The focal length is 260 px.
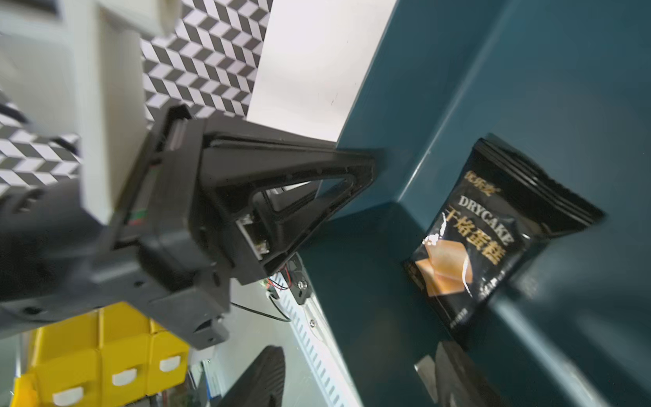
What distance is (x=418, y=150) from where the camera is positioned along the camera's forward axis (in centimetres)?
16.1

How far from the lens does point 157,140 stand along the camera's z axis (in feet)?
0.342

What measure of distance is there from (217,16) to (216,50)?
0.056 m

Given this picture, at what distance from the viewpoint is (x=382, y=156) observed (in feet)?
0.493

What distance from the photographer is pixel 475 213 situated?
130 mm

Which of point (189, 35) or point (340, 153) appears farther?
point (189, 35)

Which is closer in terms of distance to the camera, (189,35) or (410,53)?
(410,53)

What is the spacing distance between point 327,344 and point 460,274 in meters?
0.204

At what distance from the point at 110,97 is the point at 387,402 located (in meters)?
0.138

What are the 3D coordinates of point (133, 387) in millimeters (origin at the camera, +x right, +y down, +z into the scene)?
(-371, 331, 527)

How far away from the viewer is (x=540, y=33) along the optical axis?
114 mm

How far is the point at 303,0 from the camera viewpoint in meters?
0.397

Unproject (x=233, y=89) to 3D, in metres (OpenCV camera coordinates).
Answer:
(-0.209, -0.241, 0.599)

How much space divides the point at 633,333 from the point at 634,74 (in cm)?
9.3

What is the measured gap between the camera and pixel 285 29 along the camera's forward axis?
0.445 m

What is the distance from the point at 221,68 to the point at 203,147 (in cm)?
54.7

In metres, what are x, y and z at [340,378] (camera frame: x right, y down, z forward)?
(0.016, 0.169, 0.278)

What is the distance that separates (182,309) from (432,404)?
10.7 cm

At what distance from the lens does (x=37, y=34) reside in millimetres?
69

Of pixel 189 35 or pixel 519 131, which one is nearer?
pixel 519 131

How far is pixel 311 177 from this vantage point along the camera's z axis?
12.5 centimetres
